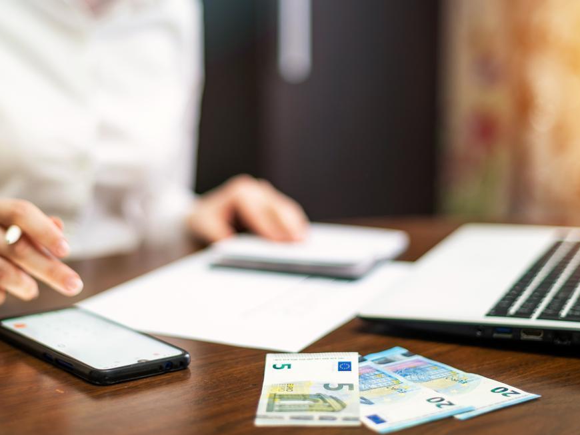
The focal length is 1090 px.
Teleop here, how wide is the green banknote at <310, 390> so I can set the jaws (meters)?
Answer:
0.062 m.
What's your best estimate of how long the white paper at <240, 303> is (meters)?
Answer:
0.282 m.
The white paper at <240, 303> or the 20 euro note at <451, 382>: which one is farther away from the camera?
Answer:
The white paper.
